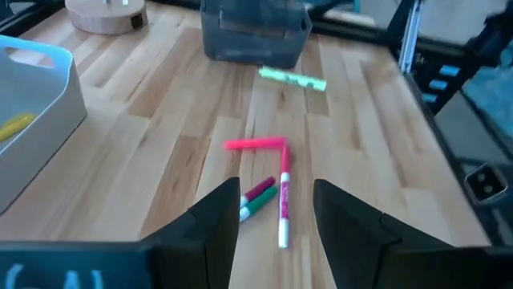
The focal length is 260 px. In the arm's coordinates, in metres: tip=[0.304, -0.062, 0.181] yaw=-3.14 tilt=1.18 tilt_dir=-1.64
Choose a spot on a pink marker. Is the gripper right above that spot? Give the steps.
Pink marker: pixel (285, 151)
Going straight down, the gripper lands: below the picture
Offset right in the picture ≈ 0.053 m
Offset up in the picture ≈ 0.187 m
Picture right, in the arm's axes = (cos(yaw), sin(yaw)) = (cos(-3.14), sin(-3.14)) = (-1.000, -0.002)
Picture up, in the arm's axes = (-sin(yaw), cos(yaw)) = (0.002, -1.000)
Move = offset right · picture right + offset up · picture up = 0.053 · (-1.000, -0.002) + 0.187 · (0.002, -1.000) = (-0.053, -0.187) m
Goal = tip + move = (0.304, -0.062) + (-0.053, -0.187) = (0.251, -0.249) m
Distance to move = √((-0.053)² + (-0.187)²) = 0.194 m
Lined up (within 0.02 m)? 0.194 ≥ 0.02, so no
